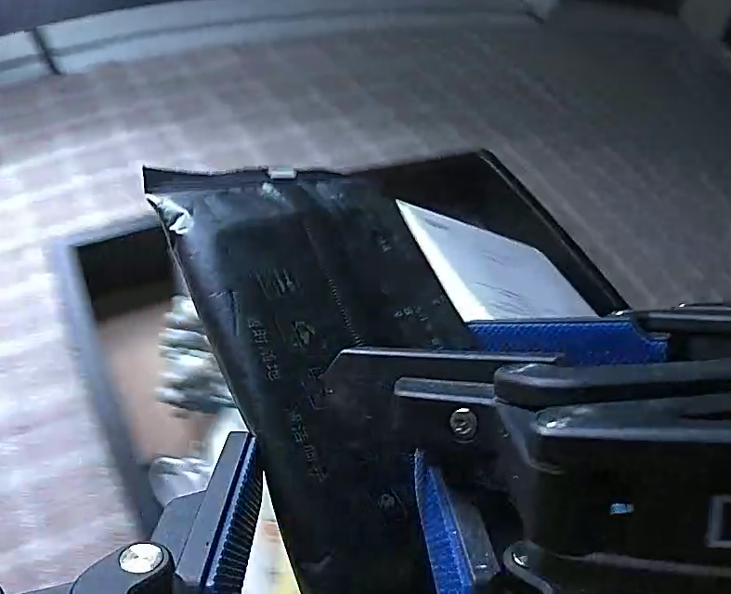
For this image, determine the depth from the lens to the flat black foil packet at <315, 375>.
Roughly 13 centimetres from the viewpoint.

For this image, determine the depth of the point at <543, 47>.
Roughly 76 centimetres from the viewpoint.

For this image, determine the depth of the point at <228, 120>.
Roughly 45 centimetres from the viewpoint.

